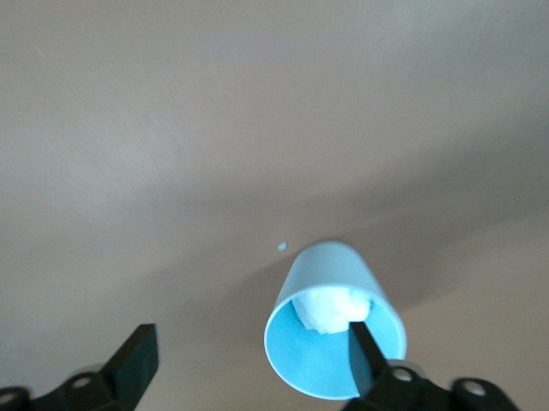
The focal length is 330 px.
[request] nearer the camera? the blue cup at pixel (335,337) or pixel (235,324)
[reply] the blue cup at pixel (335,337)
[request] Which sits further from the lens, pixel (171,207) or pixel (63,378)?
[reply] pixel (63,378)
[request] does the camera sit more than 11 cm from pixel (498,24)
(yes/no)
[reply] yes
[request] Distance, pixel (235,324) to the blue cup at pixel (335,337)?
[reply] approx. 9.3 cm
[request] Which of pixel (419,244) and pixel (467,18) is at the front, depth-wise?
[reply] pixel (467,18)
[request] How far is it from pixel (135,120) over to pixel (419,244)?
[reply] approx. 22.3 cm
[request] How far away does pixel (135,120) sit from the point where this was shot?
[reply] approx. 23.6 cm
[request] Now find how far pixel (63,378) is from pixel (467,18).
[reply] approx. 44.4 cm
